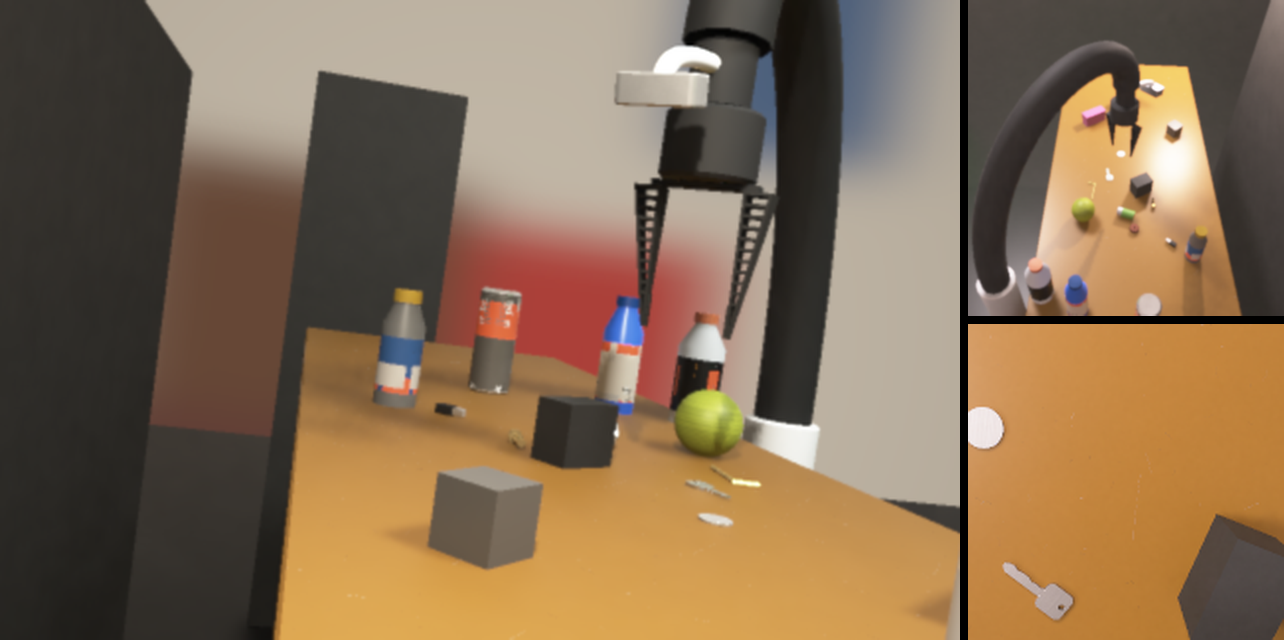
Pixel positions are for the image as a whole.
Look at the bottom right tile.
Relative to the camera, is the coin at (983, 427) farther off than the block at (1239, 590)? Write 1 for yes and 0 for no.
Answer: 1
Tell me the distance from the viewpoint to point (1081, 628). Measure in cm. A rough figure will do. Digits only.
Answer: 30
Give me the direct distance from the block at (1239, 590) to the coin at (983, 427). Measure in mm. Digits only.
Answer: 167
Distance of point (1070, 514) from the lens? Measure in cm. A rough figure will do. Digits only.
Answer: 29
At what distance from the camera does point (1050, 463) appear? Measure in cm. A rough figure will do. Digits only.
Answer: 28
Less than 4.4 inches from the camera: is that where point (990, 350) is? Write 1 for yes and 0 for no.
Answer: 0
